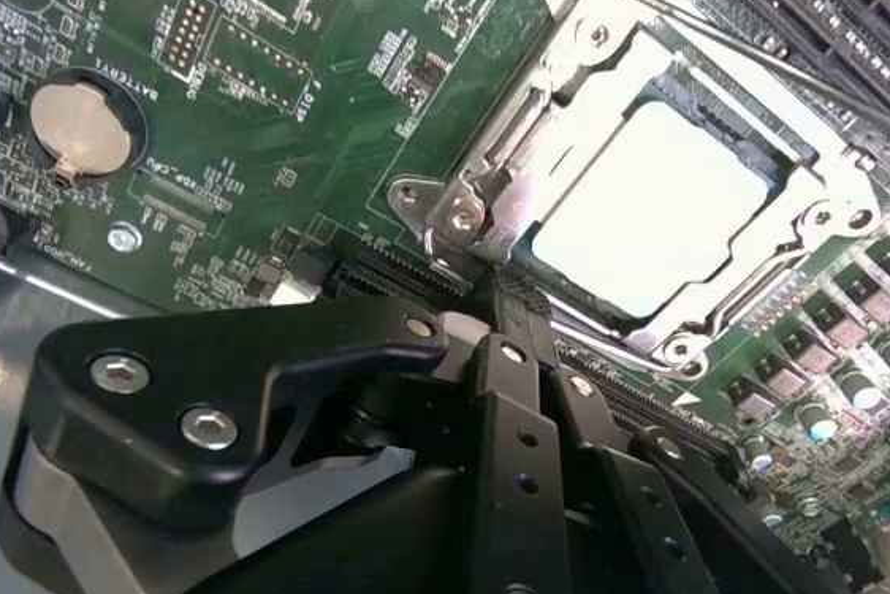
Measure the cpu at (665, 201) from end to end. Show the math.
Actual span ≈ 4.4 cm
Endpoints: (592, 294), (716, 139)
Span in the image = sqrt((716 - 592)^2 + (294 - 139)^2) = 198 px
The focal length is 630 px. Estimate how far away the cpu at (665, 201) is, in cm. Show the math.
Depth = focal length * actual span / span in the image = 630 * 4.4 / 198 = 14.0 cm
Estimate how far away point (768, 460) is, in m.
0.194
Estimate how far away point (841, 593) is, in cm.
22.2
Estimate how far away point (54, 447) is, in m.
0.069
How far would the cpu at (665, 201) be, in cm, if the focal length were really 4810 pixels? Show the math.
Depth = focal length * actual span / span in the image = 4810 * 4.4 / 198 = 106.9 cm
